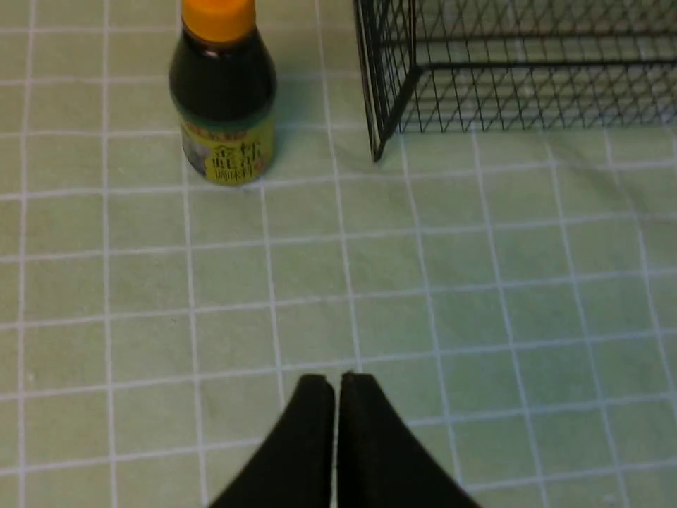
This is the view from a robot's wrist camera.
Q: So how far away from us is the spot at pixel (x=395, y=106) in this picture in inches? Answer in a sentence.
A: I'd estimate 14 inches.
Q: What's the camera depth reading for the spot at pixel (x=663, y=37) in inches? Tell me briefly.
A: Depth: 19 inches.
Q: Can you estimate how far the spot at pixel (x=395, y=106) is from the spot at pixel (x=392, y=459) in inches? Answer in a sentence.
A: They're about 11 inches apart.
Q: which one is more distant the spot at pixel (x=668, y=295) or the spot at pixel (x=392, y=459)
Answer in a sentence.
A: The more distant is the spot at pixel (x=668, y=295).
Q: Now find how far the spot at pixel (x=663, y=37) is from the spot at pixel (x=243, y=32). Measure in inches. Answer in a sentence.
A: It comes to 14 inches.
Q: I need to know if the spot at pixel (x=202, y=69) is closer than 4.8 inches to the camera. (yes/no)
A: no
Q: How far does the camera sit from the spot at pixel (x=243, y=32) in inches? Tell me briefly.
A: Roughly 11 inches from the viewpoint.
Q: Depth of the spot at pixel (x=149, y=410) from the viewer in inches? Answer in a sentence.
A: I'd say 14 inches.
